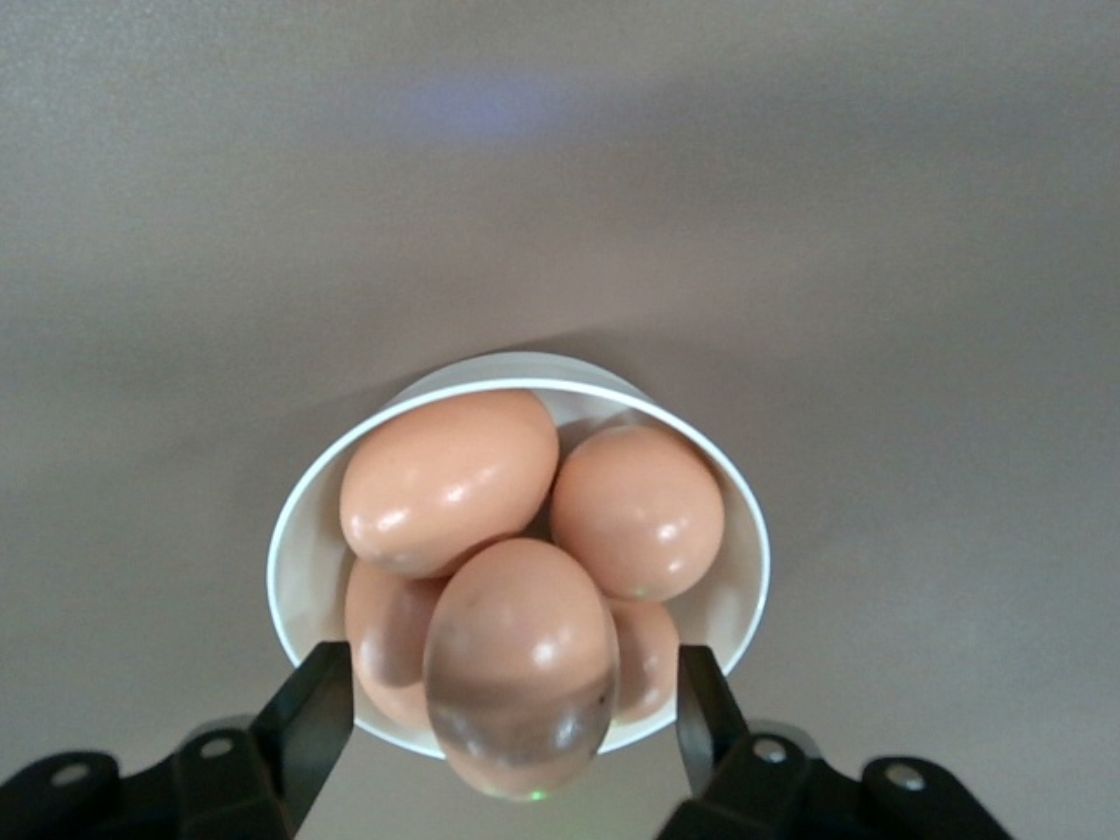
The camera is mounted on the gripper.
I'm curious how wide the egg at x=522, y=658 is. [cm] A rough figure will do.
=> 4 centimeters
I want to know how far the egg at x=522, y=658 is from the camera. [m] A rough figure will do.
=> 0.14 meters
